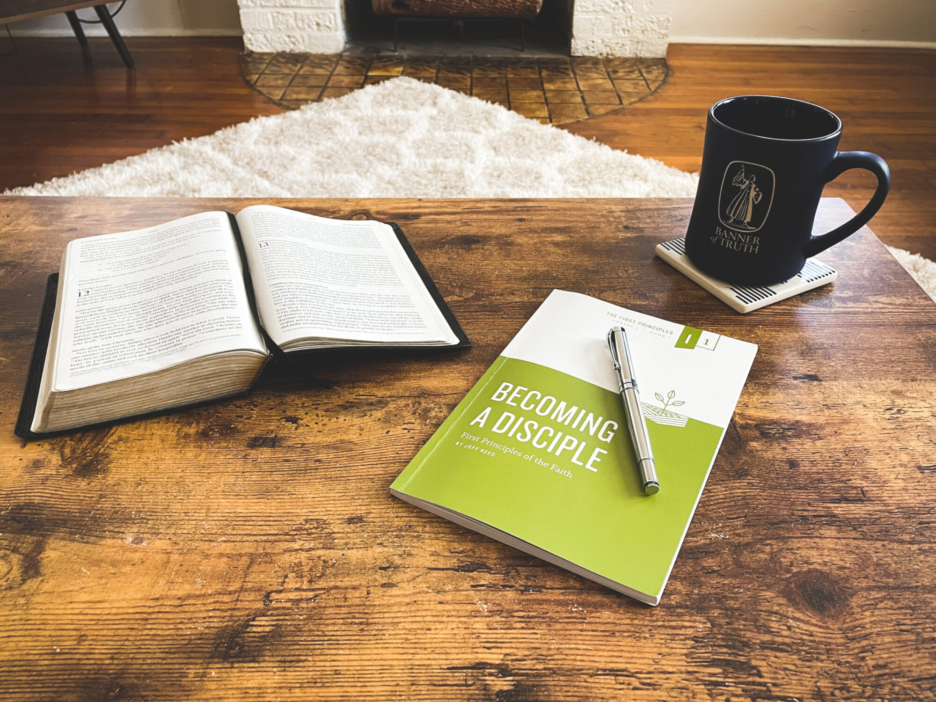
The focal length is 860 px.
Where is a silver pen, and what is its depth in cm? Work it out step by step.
Position in the image: (633, 407)
Edges: (613, 326), (652, 493)
Span in the image = sqrt((652 - 613)^2 + (493 - 326)^2) = 171 px
Actual span: about 9.4 cm
Distance = focal length * actual span / span in the image = 860 * 9.4 / 171 = 47.3 cm
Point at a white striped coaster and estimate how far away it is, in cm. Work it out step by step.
Position in the image: (746, 293)
Edges: (656, 253), (830, 281)
Span in the image = sqrt((830 - 656)^2 + (281 - 253)^2) = 176 px
Actual span: about 11.7 cm
Distance = focal length * actual span / span in the image = 860 * 11.7 / 176 = 57.2 cm
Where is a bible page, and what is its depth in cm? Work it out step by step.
Position in the image: (336, 281)
Edges: (240, 233), (456, 336)
Span in the image = sqrt((456 - 240)^2 + (336 - 233)^2) = 239 px
Actual span: about 15.0 cm
Distance = focal length * actual span / span in the image = 860 * 15.0 / 239 = 54.0 cm
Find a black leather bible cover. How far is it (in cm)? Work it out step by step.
Position in the image: (37, 361)
Edges: (22, 436), (54, 273)
Span in the image = sqrt((54 - 22)^2 + (436 - 273)^2) = 166 px
Actual span: about 9.7 cm
Distance = focal length * actual span / span in the image = 860 * 9.7 / 166 = 50.3 cm
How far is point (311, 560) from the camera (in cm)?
41.1
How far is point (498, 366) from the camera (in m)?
0.511
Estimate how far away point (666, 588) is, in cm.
40.1
